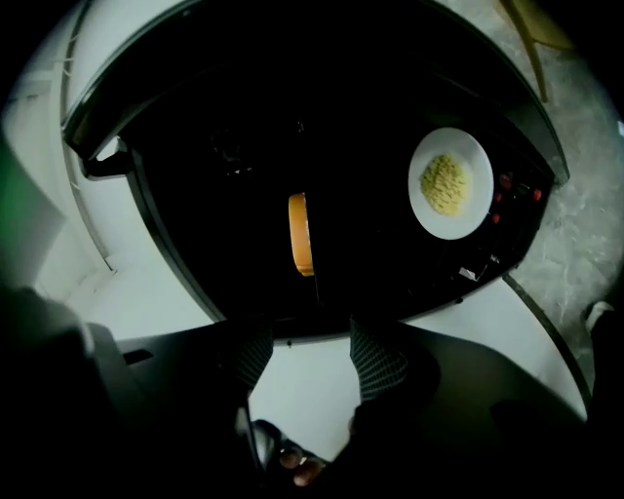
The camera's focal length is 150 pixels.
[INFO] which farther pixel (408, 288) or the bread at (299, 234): pixel (408, 288)
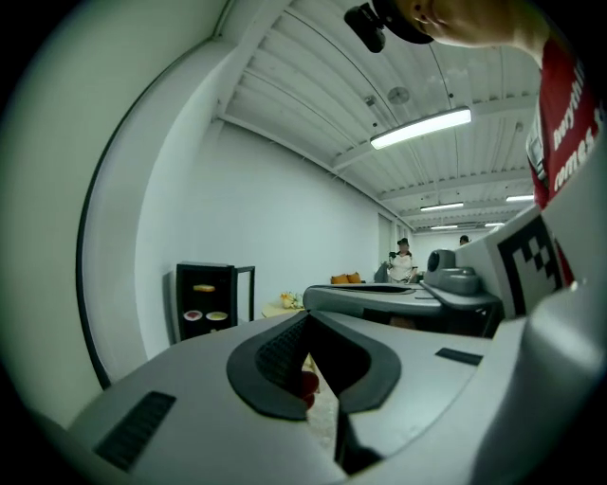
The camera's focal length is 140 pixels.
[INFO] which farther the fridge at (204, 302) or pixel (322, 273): pixel (322, 273)
